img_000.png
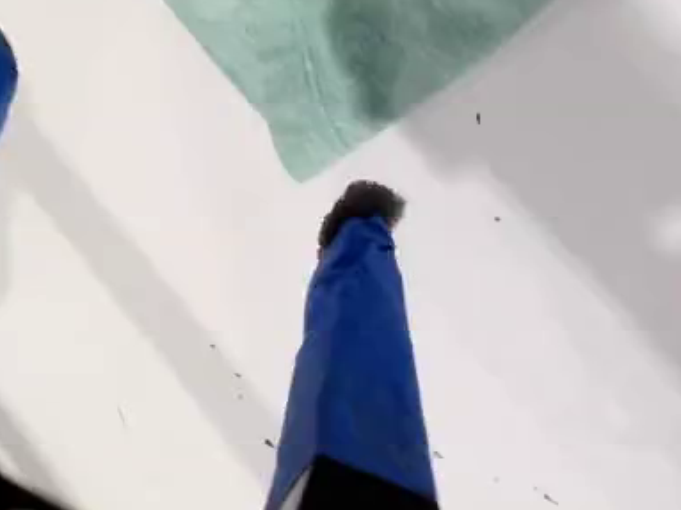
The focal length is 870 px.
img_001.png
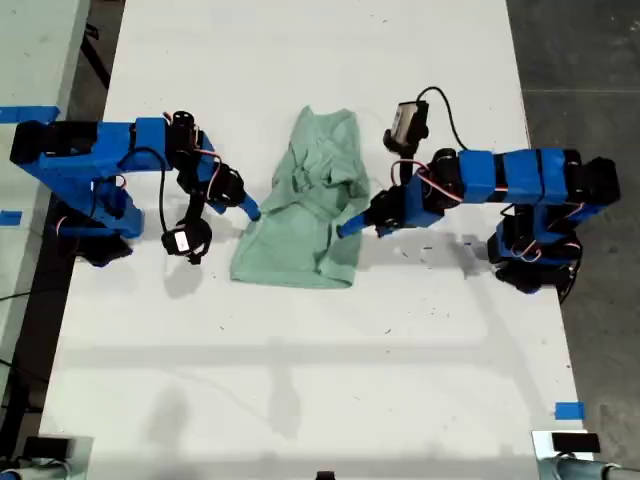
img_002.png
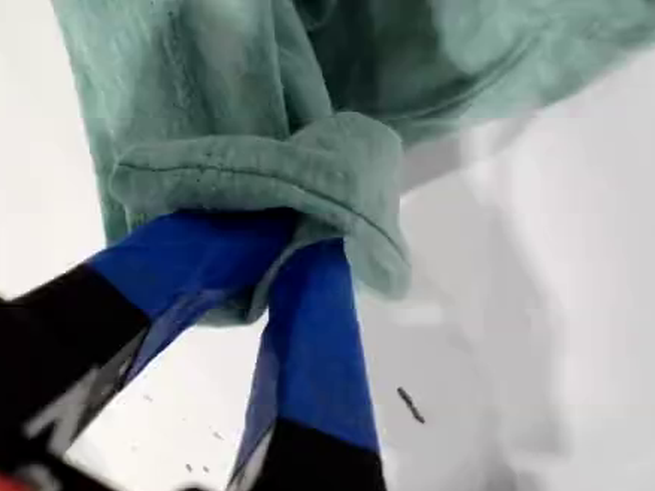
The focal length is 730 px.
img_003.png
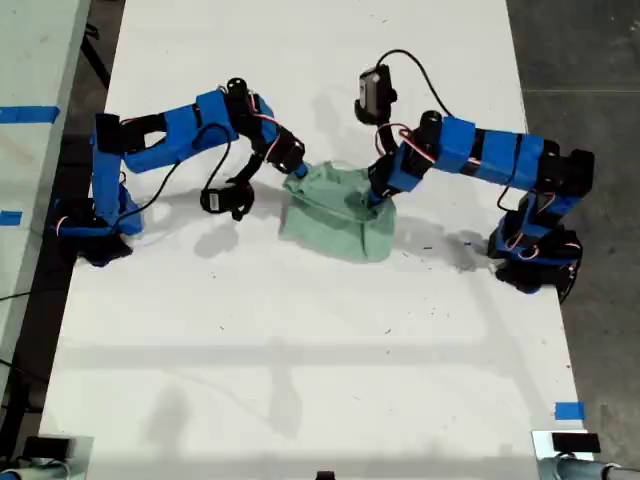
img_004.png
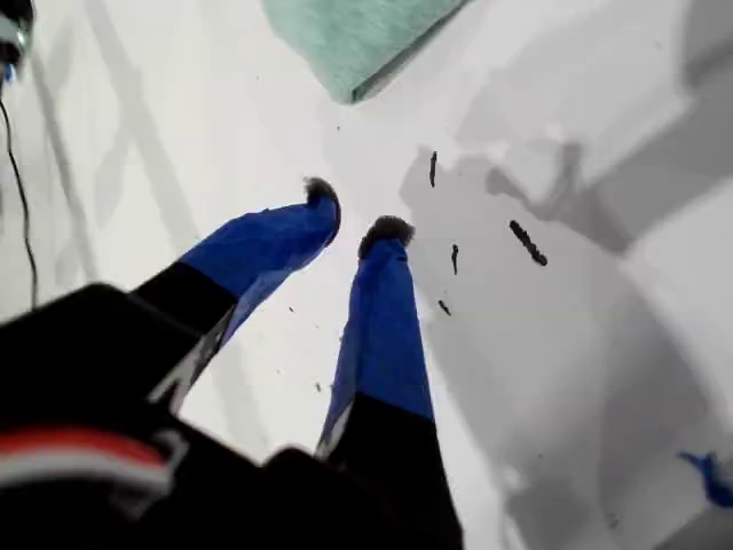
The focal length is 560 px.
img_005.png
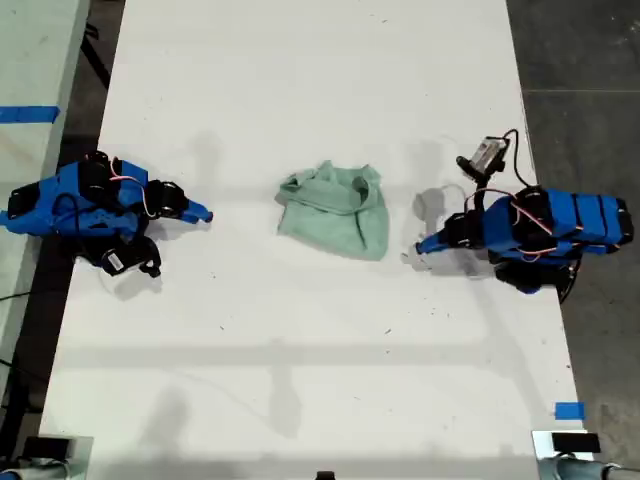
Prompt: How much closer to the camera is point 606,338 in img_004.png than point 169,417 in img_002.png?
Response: 18.7 cm

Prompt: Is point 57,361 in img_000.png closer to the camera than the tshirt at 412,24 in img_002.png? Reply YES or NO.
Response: NO

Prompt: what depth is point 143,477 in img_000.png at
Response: 35.8 cm

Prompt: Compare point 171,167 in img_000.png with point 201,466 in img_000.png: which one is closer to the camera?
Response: Point 171,167 in img_000.png

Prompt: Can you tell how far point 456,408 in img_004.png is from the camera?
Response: 17.2 cm

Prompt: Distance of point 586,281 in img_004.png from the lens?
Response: 13.5 cm

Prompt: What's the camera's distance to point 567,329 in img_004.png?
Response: 14.1 cm

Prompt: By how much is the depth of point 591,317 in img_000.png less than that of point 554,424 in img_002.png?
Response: 4.0 cm

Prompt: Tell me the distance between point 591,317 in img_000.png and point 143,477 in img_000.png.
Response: 21.8 cm

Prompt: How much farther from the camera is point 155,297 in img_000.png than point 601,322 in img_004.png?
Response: 16.7 cm

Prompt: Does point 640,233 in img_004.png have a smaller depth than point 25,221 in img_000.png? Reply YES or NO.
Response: YES

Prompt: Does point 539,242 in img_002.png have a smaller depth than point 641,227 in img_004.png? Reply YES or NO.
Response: NO

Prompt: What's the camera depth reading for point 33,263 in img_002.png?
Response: 30.3 cm

